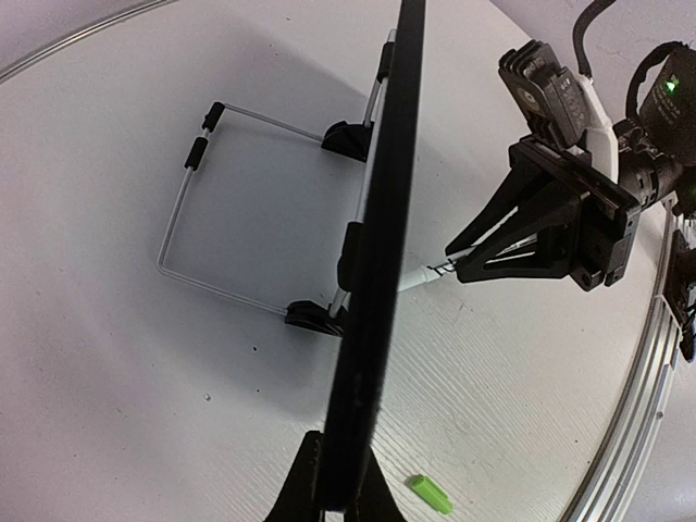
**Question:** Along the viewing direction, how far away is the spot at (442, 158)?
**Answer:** 358 millimetres

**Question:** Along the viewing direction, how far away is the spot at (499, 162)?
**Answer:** 386 millimetres

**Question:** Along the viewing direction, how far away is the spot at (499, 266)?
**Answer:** 208 millimetres

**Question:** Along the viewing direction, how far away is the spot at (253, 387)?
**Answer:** 234 millimetres

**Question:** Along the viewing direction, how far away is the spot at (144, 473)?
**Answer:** 191 millimetres

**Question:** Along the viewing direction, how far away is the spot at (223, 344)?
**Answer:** 238 millimetres

